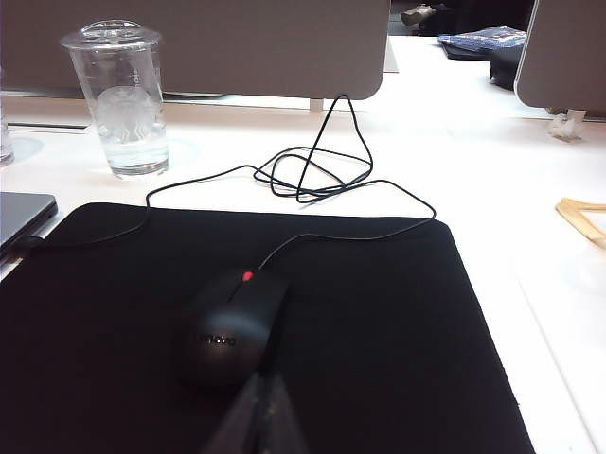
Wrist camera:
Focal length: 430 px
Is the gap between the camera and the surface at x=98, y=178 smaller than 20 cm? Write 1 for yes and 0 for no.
0
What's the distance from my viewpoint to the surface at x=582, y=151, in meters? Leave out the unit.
0.57
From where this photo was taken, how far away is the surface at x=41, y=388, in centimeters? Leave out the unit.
25
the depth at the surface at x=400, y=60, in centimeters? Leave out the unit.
102
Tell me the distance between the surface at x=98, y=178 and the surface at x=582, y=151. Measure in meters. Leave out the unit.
0.60
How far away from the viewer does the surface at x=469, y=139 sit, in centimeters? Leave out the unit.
60
